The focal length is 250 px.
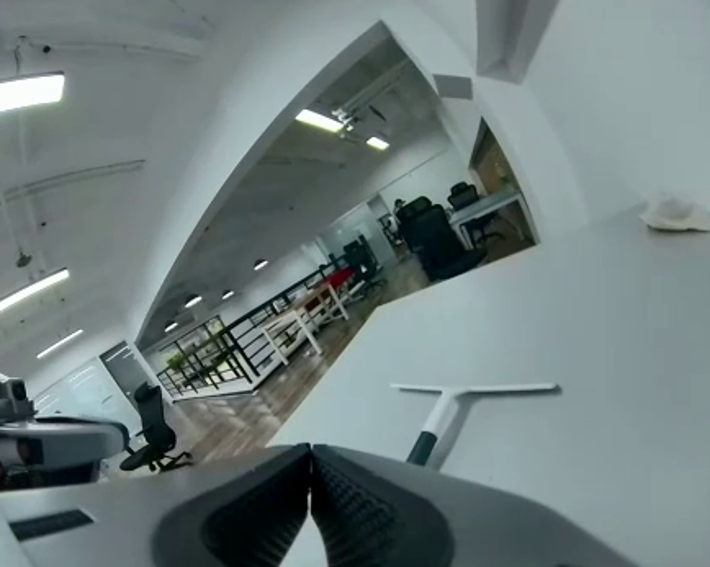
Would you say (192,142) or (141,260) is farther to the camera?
(141,260)

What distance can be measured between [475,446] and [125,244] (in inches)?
200.14

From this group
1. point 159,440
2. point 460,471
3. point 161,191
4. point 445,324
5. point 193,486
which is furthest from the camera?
point 161,191

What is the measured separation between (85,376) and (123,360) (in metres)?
0.988

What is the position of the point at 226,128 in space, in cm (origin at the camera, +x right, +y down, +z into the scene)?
(-106.1, -141.4, 185.4)

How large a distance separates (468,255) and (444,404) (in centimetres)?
232.1

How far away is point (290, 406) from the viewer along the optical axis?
225.6 centimetres

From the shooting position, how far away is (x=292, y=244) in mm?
4777

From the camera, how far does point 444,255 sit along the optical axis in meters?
2.515

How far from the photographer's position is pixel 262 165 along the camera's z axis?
4.422m

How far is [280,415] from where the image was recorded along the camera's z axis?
2.136 m

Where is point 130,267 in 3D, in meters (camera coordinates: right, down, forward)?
(-4.059, -0.458, 3.435)

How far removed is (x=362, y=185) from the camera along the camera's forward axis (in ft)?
16.934

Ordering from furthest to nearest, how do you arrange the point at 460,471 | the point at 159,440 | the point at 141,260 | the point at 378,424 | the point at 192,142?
the point at 141,260, the point at 192,142, the point at 159,440, the point at 378,424, the point at 460,471

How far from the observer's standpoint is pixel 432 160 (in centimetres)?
513.2

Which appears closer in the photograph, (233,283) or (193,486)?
(193,486)

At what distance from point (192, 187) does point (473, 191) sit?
164.16 inches

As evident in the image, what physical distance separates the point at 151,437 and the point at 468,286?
2823mm

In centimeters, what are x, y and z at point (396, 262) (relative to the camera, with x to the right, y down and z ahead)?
(90.9, -46.8, 544.6)

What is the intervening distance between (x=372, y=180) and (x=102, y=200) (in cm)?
478.5

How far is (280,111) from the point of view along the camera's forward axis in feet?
5.403

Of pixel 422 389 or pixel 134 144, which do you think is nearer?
pixel 422 389

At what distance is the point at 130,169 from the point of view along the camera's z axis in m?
2.218
